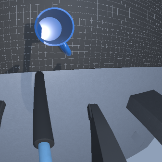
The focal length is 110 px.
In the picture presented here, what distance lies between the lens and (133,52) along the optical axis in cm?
37.4

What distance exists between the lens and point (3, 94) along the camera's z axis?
1000 millimetres

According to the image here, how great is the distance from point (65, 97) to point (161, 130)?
1328mm

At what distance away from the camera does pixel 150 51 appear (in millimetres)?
411

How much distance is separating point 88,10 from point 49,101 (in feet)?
3.70

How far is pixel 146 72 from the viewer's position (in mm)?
1654

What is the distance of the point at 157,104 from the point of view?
4.887 feet

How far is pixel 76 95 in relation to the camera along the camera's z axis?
1325mm

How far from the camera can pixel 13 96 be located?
1049 millimetres

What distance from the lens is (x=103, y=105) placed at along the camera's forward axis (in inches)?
61.66

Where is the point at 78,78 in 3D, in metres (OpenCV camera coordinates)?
(-0.021, -0.032, 1.238)

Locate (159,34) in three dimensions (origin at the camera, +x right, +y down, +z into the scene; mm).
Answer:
(375, -201, 400)

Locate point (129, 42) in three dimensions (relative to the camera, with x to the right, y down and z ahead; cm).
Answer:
(17.7, -13.2, 35.2)

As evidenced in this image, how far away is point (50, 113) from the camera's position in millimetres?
1308
